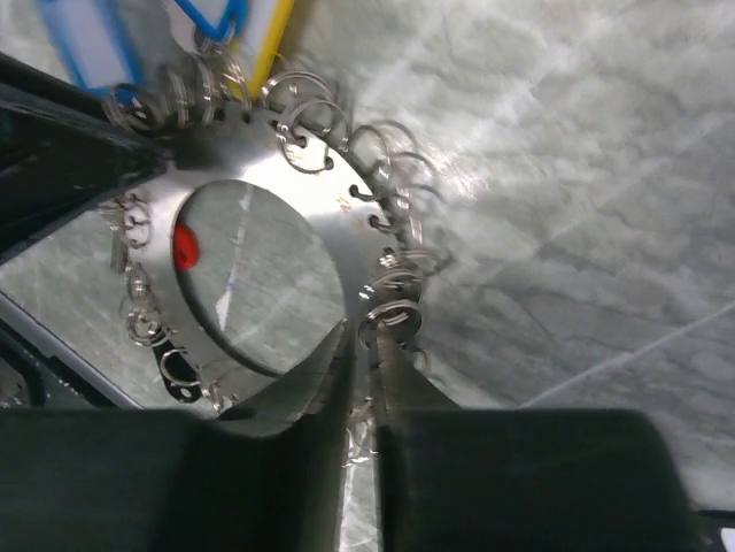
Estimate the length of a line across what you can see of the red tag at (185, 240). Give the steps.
Physical size ~ 2.0 cm
Endpoints: (185, 225), (185, 269)
Size in the image = 269 - 225 = 44 px
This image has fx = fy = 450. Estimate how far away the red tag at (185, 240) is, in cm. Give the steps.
Distance from the camera = focal length * physical size / size in the image = 450 * 2.0 / 44 = 20.5 cm
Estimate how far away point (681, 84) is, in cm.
9.9
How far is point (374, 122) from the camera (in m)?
0.14
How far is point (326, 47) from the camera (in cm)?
13.3
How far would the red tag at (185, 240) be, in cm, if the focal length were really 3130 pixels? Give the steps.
Distance from the camera = focal length * physical size / size in the image = 3130 * 2.0 / 44 = 142.3 cm
